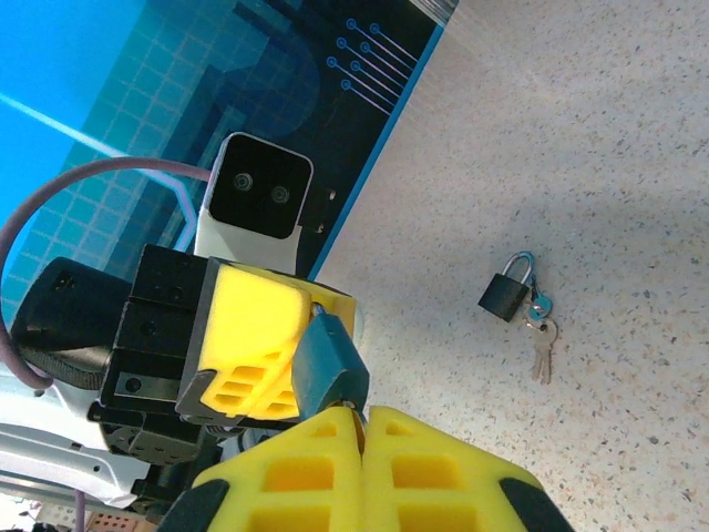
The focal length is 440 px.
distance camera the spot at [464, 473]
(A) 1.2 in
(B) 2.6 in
B
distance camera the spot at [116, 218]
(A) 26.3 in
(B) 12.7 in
A
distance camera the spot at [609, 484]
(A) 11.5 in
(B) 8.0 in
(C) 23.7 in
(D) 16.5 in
B
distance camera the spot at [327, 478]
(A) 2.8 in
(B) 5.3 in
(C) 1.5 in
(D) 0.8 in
A
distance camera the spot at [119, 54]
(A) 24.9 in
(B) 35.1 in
A
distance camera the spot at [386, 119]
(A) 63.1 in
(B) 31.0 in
B
